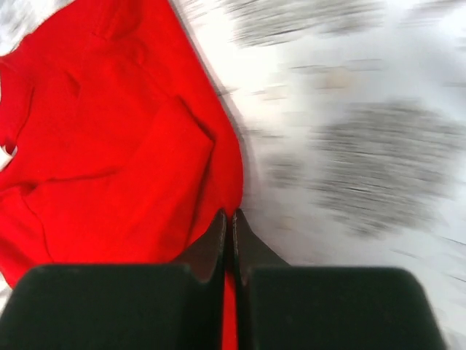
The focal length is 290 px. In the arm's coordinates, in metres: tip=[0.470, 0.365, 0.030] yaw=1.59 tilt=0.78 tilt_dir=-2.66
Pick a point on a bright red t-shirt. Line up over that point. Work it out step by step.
Bright red t-shirt: at (109, 146)
Where the gripper would land: (233, 213)
Error right in the image ≈ -0.080 m
Error up in the image ≈ 0.033 m
Image right, in the arm's axes = (cos(yaw), sin(yaw)) = (cos(1.59), sin(1.59)) = (-0.019, 1.000)
Image up, in the arm's axes = (-sin(yaw), cos(yaw)) = (-1.000, -0.019)
Move = error right × image right + error up × image up = -0.080 × (-0.019, 1.000) + 0.033 × (-1.000, -0.019) = (-0.031, -0.081) m
Target = tip + move = (0.470, 0.365) + (-0.031, -0.081) = (0.439, 0.284) m
Length of the move = √((-0.031)² + (-0.081)²) = 0.087 m
Lined up to begin with (within 0.02 m)? 0.087 ≥ 0.02, so no
